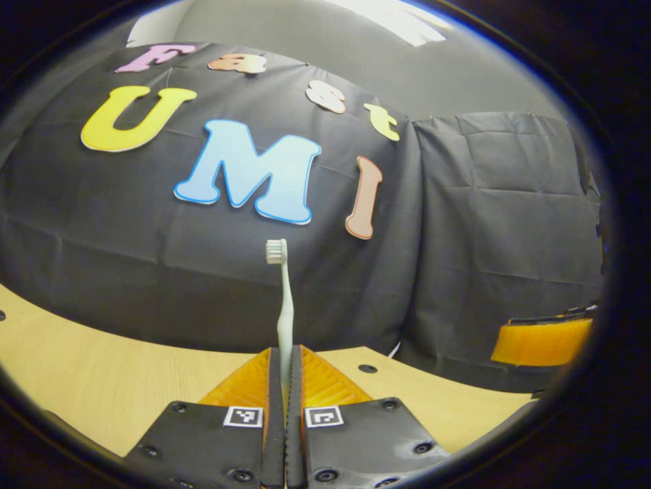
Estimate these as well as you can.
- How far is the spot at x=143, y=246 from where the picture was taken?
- Roughly 39.3 centimetres.
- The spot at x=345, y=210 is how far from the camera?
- The camera is 80.2 centimetres from the spot at x=345, y=210.
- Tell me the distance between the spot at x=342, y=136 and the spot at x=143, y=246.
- Roughly 88.1 centimetres.
